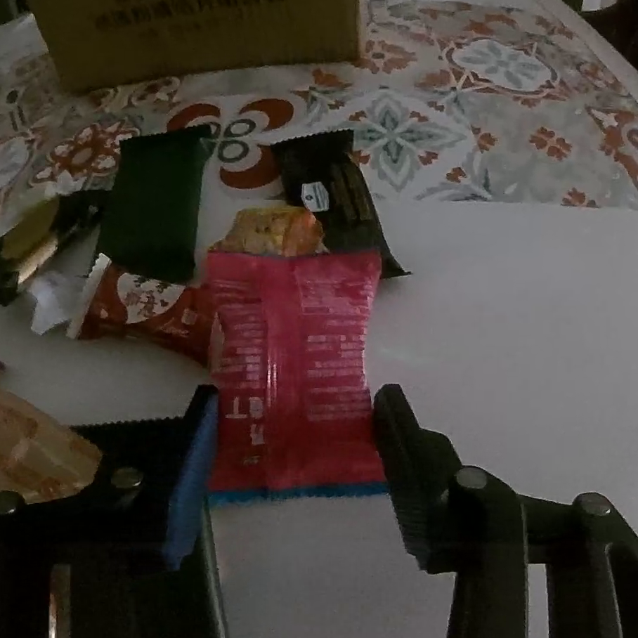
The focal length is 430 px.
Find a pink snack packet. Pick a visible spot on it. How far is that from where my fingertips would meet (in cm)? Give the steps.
Where the fingertips would meet: at (302, 398), depth ≈ 12.9 cm
Pink snack packet: at (293, 357), depth ≈ 11.8 cm
Forward = object depth − fingertip depth = 11.8 − 12.9 = -1.1 cm
Right of the fingertips ≈ -0.3 cm
Down from the fingertips ≈ -1.5 cm
Distance = √(forward² + right² + down²) = √((-1.1)² + (-0.3)² + (-1.5)²) = 1.9 cm
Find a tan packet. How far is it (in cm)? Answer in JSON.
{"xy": [12, 449], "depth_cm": 9.7}
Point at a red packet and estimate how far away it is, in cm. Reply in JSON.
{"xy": [145, 308], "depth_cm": 14.0}
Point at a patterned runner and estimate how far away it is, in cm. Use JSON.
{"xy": [504, 76], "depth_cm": 24.2}
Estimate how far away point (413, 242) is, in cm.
16.9
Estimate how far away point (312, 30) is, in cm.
24.1
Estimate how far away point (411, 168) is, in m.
0.194
